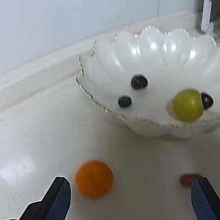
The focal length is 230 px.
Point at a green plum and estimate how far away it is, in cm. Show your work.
Position in the image: (187, 105)
Endpoints: (171, 109), (201, 102)
Apparent size = √((201 - 171)² + (109 - 102)²) = 31 px
Physical size ≈ 4.4 cm
Distance from the camera = focal length × physical size / apparent size = 230 × 4.4 / 31 = 32.6 cm
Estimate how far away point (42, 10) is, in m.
0.352
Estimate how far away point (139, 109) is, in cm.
36.4
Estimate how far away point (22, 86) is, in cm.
39.8
